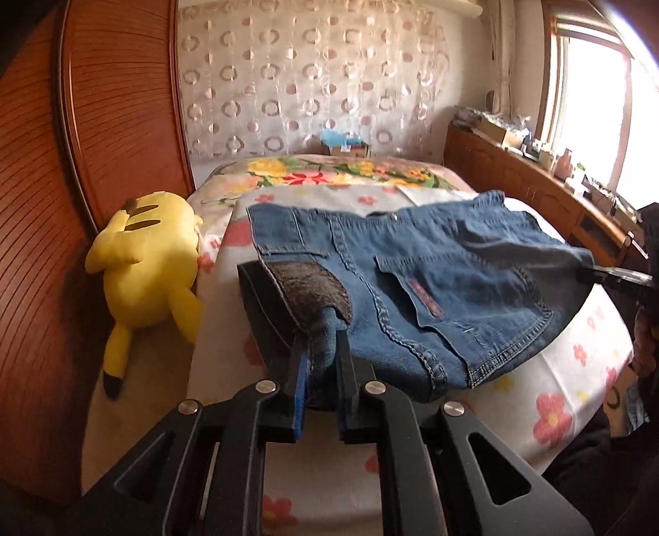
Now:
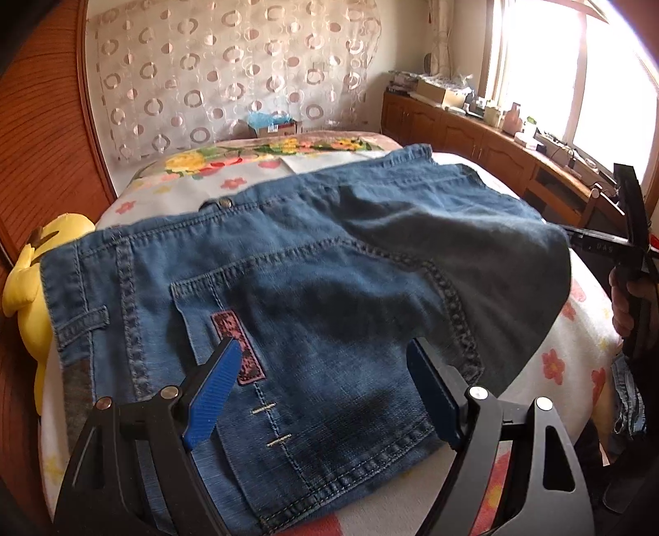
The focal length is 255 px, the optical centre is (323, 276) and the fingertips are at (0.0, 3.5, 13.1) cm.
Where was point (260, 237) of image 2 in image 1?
[421, 244]
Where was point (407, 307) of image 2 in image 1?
[508, 287]
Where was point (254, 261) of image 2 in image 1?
[422, 258]
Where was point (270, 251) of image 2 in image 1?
[429, 254]
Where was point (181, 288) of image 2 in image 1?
[381, 261]
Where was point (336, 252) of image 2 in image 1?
[464, 260]
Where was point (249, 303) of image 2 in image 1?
[426, 279]
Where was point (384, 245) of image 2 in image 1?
[489, 258]
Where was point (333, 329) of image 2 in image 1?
[472, 298]
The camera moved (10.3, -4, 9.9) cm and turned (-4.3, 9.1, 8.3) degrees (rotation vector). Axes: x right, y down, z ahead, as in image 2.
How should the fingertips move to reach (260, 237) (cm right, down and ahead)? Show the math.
Same point in image 1: (421, 244)
Lens distortion: too large to triangulate
Depth by eye ≈ 17.3 cm
Right of the camera = (x - centre x) * depth / focal length = (260 - 323) * 17.3 / 255 = -4.3 cm
Down from the camera = (y - centre y) * depth / focal length = (237 - 276) * 17.3 / 255 = -2.6 cm
Offset = (right, down, depth) - fingertips = (-4.3, -2.6, 17.3) - (0.0, 3.5, 13.1) = (-4.3, -6.1, 4.2) cm
Is that point where the fingertips would close? no
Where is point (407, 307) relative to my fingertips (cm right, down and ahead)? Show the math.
Same point in image 1: (508, 287)
Lens distortion: too large to triangulate
Depth by eye ≈ 15.2 cm
Right of the camera ≈ 5.3 cm
Down from the camera ≈ 1.9 cm
Offset = (right, down, depth) - fingertips = (5.3, 1.9, 15.2) - (0.0, 3.5, 13.1) = (5.3, -1.6, 2.1) cm
Is that point where the fingertips would close? no
